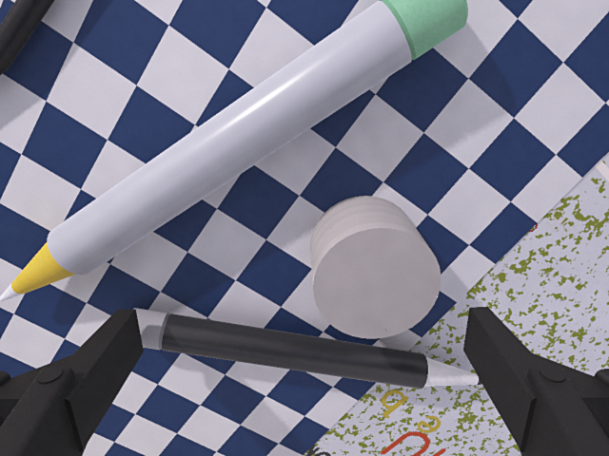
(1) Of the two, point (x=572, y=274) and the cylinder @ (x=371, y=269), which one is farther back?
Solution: I'd go with point (x=572, y=274).
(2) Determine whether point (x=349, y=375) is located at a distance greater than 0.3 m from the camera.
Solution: No.
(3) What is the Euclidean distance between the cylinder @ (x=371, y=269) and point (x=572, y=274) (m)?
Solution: Best guess: 0.074 m.
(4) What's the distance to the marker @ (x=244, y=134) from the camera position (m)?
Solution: 0.094 m, roughly.
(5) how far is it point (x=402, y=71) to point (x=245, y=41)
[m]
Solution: Roughly 0.040 m.
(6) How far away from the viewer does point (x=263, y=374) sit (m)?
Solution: I'd estimate 0.142 m.
